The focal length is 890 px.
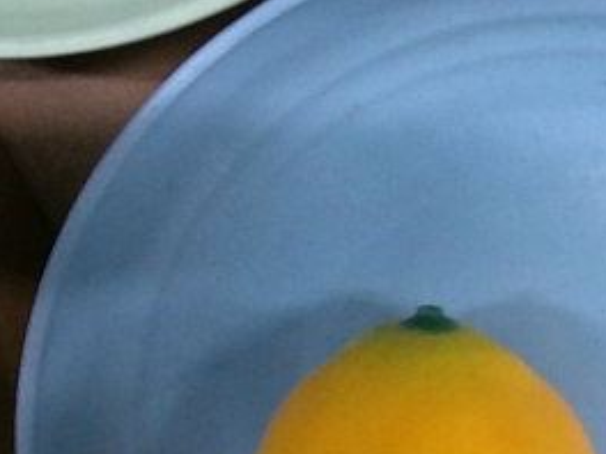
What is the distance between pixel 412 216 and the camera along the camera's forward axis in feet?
0.522

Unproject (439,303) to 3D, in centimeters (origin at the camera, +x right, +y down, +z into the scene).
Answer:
(2.5, 1.4, 16.2)

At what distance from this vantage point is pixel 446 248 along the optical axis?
159mm

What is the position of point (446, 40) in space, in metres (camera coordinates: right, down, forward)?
(0.024, -0.031, 0.146)

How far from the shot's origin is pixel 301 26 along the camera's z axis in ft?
0.474

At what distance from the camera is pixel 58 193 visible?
0.607ft

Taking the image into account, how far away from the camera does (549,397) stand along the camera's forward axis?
0.459ft

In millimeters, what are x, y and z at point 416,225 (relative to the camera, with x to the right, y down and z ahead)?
(21, 0, 159)

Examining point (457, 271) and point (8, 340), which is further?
point (8, 340)

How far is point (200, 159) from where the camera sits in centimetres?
15.5

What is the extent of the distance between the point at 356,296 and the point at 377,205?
0.058 ft

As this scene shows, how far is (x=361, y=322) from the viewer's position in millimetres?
166

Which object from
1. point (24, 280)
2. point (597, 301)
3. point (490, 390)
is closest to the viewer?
point (490, 390)

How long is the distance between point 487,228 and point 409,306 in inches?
0.81

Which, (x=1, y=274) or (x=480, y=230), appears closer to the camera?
(x=480, y=230)

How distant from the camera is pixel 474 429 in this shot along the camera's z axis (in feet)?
0.420

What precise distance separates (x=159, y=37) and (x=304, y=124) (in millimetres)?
38

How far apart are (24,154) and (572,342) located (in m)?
0.111

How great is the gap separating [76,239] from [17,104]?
44 millimetres

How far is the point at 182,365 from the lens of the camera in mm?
168

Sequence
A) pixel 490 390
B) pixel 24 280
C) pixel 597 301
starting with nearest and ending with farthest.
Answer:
pixel 490 390, pixel 597 301, pixel 24 280

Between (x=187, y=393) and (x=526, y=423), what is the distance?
0.067 m

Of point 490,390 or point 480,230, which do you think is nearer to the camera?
point 490,390
